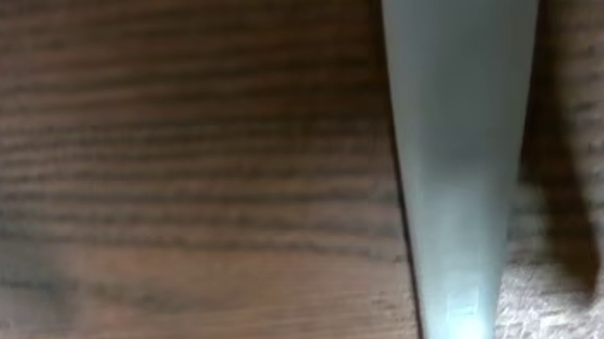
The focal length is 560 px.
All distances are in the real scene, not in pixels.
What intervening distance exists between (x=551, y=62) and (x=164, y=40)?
0.200 feet

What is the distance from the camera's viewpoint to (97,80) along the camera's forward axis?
0.094 meters

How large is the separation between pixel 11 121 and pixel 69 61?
1.5 centimetres

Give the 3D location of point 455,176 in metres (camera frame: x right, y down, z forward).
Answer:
(0.026, 0.001, 0.091)

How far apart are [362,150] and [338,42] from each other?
1.8cm

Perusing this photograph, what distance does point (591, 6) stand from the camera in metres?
0.084

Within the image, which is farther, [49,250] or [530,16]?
[49,250]

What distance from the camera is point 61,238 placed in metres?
0.105

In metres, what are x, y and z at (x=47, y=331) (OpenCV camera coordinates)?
(-0.050, 0.032, 0.113)

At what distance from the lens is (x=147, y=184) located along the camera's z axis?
100 mm

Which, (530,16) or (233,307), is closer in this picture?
(530,16)

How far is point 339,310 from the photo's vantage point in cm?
10.7

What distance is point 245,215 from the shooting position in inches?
3.96

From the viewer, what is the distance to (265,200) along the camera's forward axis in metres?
0.099

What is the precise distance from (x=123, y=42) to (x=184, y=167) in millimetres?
22

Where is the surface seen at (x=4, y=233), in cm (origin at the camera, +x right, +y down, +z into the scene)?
(-5.3, 1.2, 10.5)

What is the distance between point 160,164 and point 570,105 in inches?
2.73

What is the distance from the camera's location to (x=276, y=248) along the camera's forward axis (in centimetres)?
10.3

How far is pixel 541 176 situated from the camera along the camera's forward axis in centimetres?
9.4

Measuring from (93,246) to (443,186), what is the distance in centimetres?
6.4
